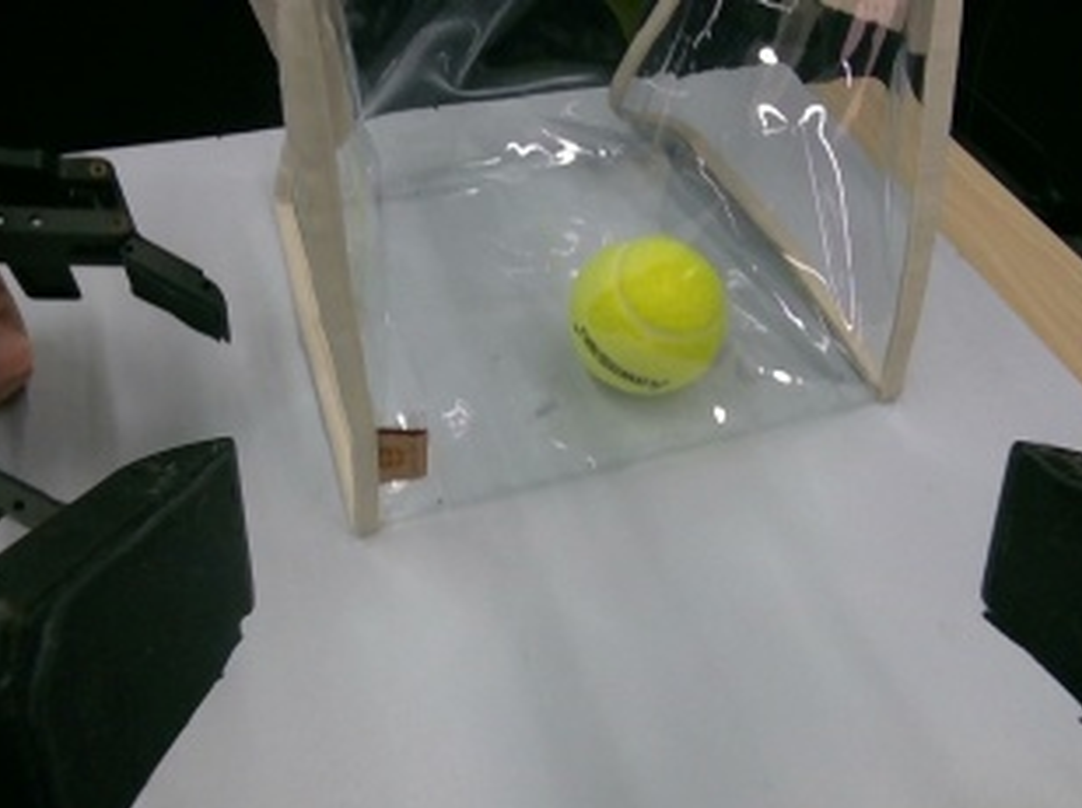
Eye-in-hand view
the ball seen at (x=649, y=316) width estimate: 2.5 in
camera-to-ball seen at (x=649, y=316) distance: 11.8 in
